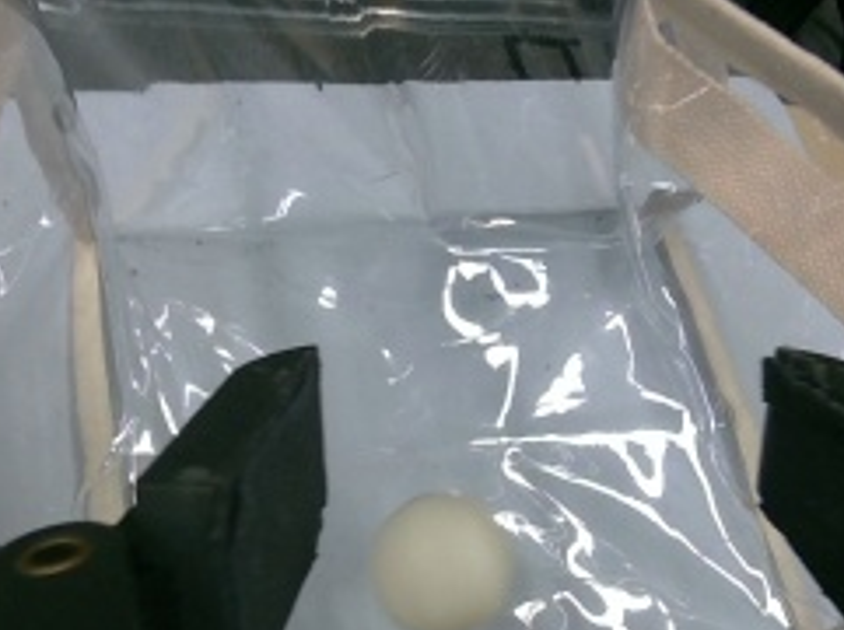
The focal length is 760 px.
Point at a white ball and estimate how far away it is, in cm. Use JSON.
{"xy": [443, 558], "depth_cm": 26.8}
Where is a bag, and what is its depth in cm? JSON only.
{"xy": [474, 232], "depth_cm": 32.3}
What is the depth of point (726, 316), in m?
0.336
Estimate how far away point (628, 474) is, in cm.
29.8
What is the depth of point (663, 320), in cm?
33.0
